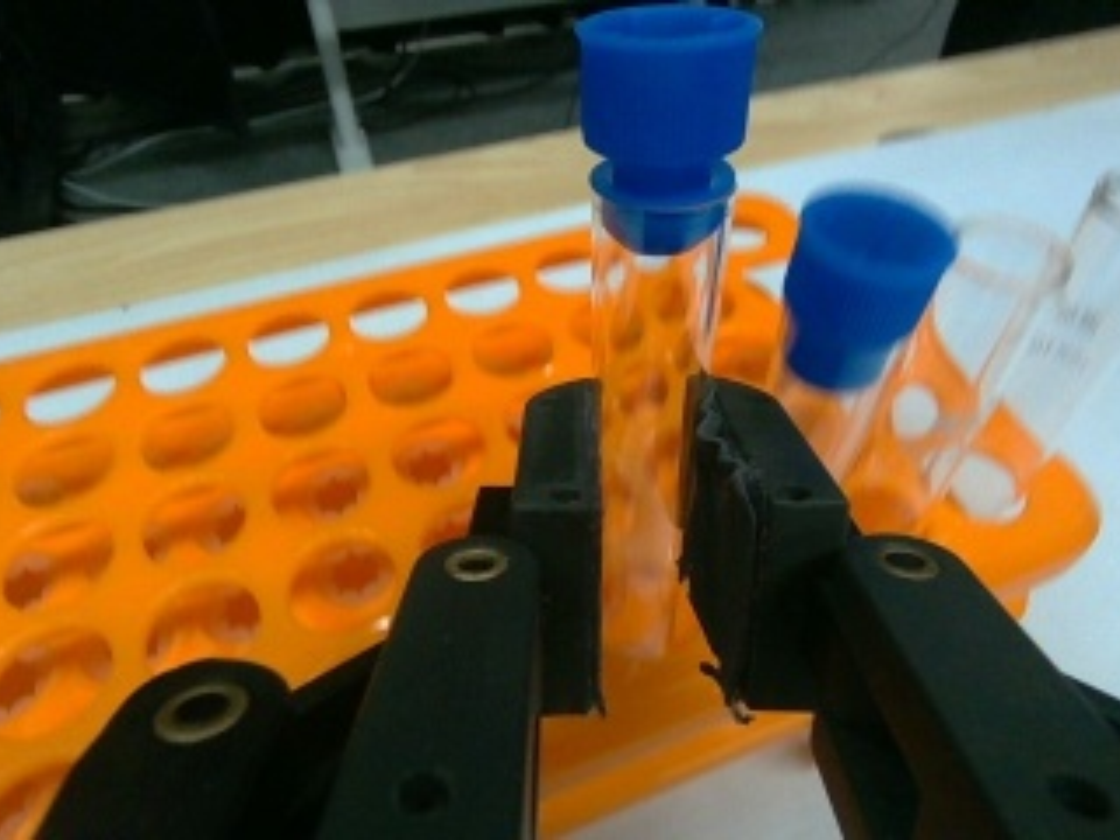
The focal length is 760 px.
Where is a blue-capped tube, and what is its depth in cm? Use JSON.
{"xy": [663, 54], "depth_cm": 5.7}
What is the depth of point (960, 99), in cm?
40.1
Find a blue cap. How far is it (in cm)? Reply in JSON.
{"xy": [876, 246], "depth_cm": 7.8}
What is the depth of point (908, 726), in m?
0.056
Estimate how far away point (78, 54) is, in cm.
149.9
